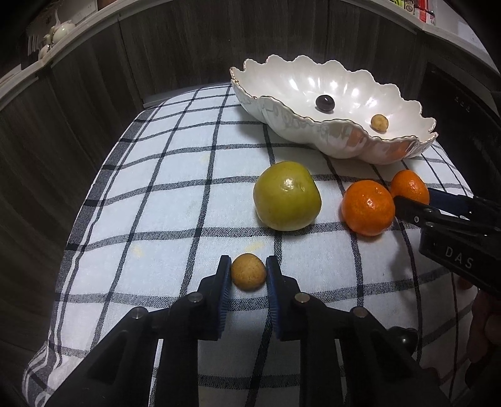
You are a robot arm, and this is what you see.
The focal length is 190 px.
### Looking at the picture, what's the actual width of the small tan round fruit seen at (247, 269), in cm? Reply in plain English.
For the small tan round fruit seen at (247, 269), the width is 2.2 cm.

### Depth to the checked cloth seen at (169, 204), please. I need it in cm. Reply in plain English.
The checked cloth seen at (169, 204) is at a depth of 15.9 cm.

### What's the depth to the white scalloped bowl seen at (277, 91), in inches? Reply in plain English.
The depth of the white scalloped bowl seen at (277, 91) is 10.3 in.

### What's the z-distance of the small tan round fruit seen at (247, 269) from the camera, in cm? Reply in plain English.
In this image, the depth of the small tan round fruit seen at (247, 269) is roughly 10.7 cm.

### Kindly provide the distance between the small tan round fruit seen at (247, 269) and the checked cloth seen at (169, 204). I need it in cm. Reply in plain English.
As the crow flies, the small tan round fruit seen at (247, 269) to the checked cloth seen at (169, 204) is 9.5 cm.

